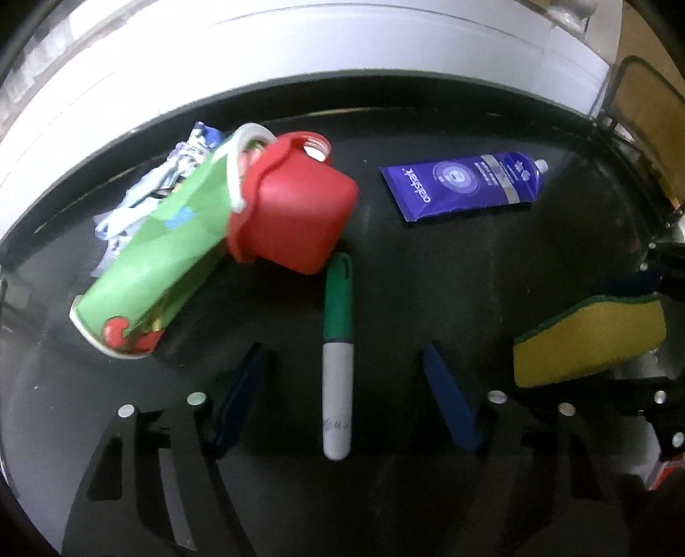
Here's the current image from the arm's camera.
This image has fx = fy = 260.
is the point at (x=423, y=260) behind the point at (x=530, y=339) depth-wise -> yes
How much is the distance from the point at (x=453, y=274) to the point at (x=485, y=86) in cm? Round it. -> 24 centimetres
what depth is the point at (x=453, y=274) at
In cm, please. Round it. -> 14 centimetres
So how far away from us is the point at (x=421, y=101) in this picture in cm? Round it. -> 22 centimetres
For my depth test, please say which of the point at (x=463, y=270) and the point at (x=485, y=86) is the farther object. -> the point at (x=485, y=86)
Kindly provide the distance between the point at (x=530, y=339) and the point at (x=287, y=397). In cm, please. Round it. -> 12 centimetres
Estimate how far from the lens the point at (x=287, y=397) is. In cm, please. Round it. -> 11 centimetres
